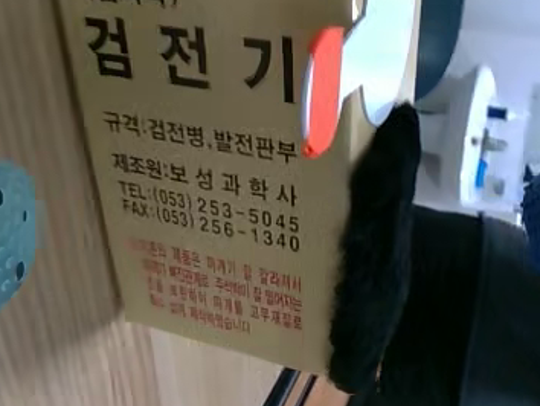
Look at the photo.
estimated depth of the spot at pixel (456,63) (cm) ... 261.3
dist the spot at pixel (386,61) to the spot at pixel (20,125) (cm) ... 12.0
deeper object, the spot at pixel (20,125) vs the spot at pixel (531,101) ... spot at pixel (531,101)
